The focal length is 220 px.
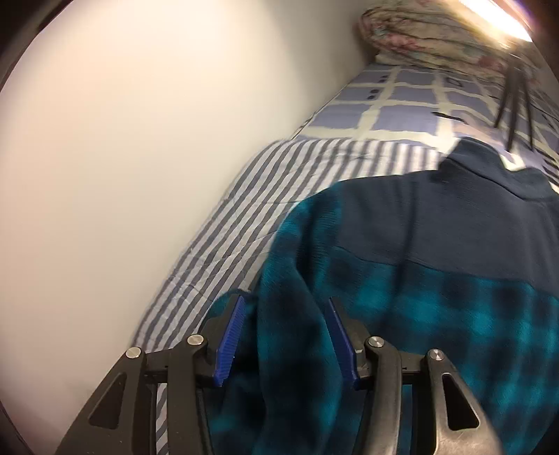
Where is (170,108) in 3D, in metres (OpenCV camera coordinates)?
(-0.155, -0.188, 0.231)

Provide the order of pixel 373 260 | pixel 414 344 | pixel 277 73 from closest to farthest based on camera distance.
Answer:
pixel 414 344
pixel 373 260
pixel 277 73

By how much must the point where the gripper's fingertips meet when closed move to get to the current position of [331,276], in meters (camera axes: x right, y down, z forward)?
(0.047, -0.004, 0.067)

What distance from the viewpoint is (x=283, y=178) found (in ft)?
1.13

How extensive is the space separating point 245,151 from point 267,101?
0.388 ft

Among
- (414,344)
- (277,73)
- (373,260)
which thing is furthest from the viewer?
(277,73)

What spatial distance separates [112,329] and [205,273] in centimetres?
19.1

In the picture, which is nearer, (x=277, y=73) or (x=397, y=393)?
(x=397, y=393)

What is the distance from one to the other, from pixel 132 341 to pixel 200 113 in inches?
15.23

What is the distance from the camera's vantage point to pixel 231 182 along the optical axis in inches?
14.24

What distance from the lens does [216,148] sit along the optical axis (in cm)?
31.5

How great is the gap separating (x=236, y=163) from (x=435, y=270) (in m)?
0.34

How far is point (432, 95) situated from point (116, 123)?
0.67 m

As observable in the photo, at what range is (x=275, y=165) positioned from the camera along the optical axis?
0.36 metres

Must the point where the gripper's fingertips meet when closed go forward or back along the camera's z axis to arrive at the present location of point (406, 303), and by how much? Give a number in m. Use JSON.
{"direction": "forward", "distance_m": 0.040}

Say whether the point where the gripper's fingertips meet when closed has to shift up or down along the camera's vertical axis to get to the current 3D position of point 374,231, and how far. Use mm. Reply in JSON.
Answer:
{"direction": "up", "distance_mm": 48}

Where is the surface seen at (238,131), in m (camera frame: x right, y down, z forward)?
(-0.074, -0.193, 0.336)

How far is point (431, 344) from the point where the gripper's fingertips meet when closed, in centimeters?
14.4

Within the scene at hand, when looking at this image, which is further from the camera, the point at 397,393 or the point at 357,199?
the point at 357,199

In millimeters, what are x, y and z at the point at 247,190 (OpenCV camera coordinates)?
(-57, -88, 356)

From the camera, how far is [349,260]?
19.9 centimetres

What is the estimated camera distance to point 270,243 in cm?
28.0

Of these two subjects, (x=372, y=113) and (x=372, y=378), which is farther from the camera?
(x=372, y=113)

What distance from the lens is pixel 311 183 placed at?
313 mm

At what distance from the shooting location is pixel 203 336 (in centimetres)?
7.8

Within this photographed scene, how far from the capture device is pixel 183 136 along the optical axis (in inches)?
10.44

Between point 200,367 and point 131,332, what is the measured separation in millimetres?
316
